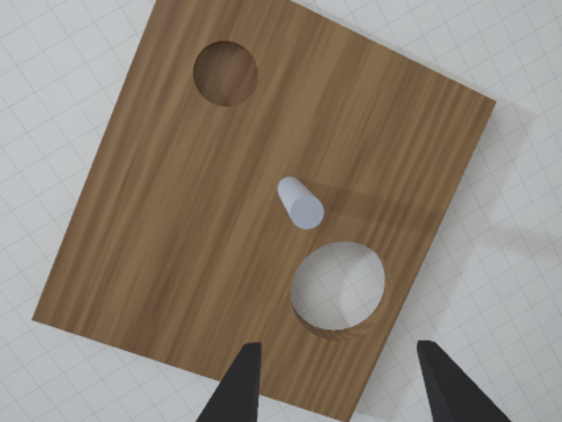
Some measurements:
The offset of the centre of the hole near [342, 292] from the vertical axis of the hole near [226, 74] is 12.6 centimetres.
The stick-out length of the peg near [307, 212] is 6.5 centimetres.
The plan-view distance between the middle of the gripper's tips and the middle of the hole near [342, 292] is 3.3 centimetres.
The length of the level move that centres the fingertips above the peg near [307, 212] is 3.3 centimetres.
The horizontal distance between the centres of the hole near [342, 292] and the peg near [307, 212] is 6.2 centimetres.
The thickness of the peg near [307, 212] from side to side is 1.2 centimetres.
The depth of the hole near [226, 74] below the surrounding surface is 0.6 centimetres.
